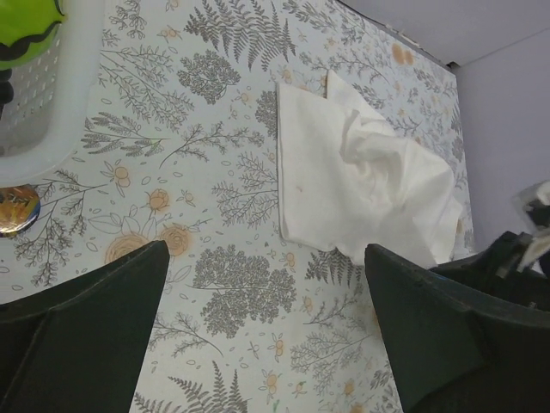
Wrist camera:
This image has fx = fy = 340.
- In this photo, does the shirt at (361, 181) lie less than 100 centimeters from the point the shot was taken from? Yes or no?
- Yes.
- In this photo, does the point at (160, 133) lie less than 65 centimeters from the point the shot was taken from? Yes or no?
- Yes.
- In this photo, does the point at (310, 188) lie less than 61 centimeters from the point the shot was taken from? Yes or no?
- Yes.
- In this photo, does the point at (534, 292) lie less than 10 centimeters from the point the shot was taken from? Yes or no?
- No.
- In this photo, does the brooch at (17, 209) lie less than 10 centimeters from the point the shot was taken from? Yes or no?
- No.
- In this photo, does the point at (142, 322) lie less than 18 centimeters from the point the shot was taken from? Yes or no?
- Yes.
